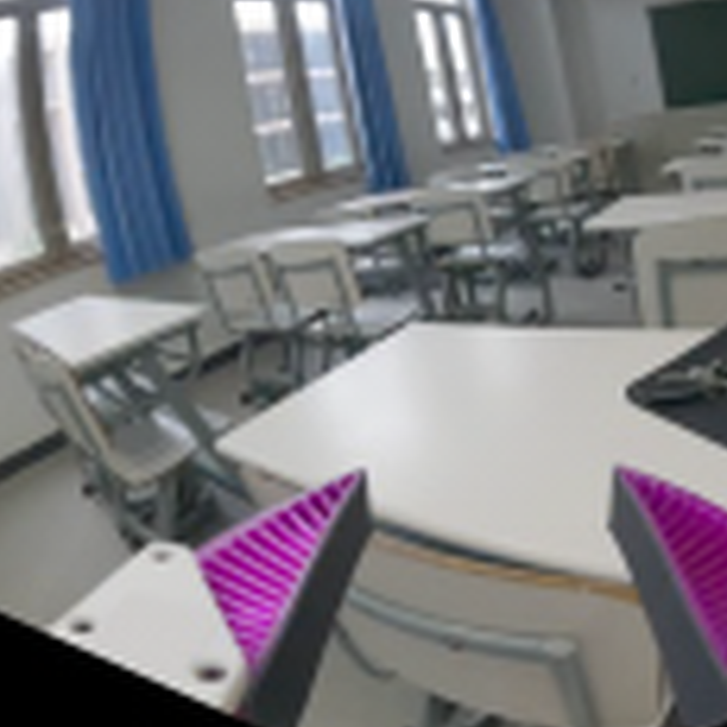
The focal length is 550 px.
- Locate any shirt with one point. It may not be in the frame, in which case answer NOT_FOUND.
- NOT_FOUND
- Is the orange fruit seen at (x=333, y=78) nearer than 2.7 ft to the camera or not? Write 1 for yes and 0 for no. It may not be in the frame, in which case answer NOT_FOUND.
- NOT_FOUND
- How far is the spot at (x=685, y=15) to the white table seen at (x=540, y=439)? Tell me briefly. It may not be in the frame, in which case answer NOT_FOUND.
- The distance is about 19.3 ft.
